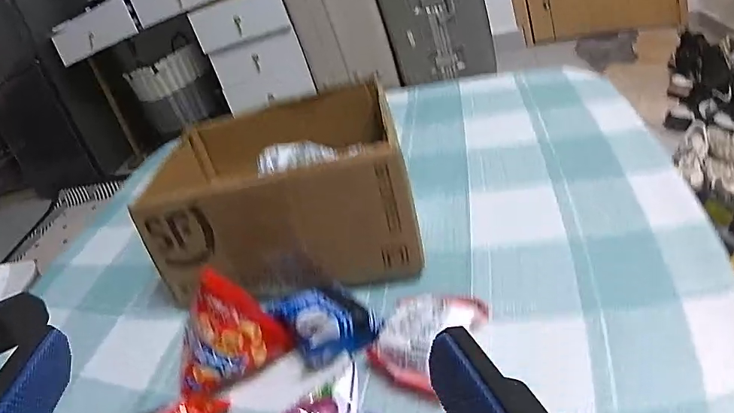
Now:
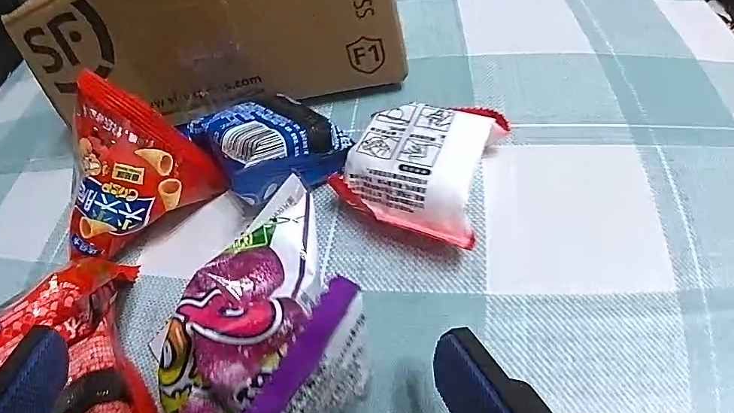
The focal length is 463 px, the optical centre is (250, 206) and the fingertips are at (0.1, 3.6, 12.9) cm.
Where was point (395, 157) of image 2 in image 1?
[409, 337]
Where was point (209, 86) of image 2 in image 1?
[282, 274]
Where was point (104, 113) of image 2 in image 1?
[217, 298]
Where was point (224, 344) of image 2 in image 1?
out of view
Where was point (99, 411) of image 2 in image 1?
out of view
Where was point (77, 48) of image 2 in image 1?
[187, 238]
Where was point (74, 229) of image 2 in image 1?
[188, 374]
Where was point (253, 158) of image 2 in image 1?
[316, 335]
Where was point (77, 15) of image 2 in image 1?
[189, 216]
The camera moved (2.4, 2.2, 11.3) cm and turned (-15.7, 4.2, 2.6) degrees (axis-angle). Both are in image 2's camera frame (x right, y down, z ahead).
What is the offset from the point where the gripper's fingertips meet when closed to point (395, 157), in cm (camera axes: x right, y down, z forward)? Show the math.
Match in image 1: (409, 337)
Lens distortion: too large to triangulate
Depth by eye ≈ 18.6 cm
Right of the camera ≈ 6.1 cm
Down from the camera ≈ -2.0 cm
From the fingertips = (right, down, depth) − fingertips = (6.1, -2.0, 18.6) − (0.1, 3.6, 12.9) = (6.0, -5.6, 5.7) cm
Between the fingers? no
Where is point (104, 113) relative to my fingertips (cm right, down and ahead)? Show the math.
Match in image 1: (217, 298)
Lens distortion: too large to triangulate
Depth by eye ≈ 20.6 cm
Right of the camera ≈ -6.8 cm
Down from the camera ≈ -4.4 cm
From the fingertips = (right, down, depth) − fingertips = (-6.8, -4.4, 20.6) − (0.1, 3.6, 12.9) = (-6.9, -8.0, 7.7) cm
Between the fingers? no
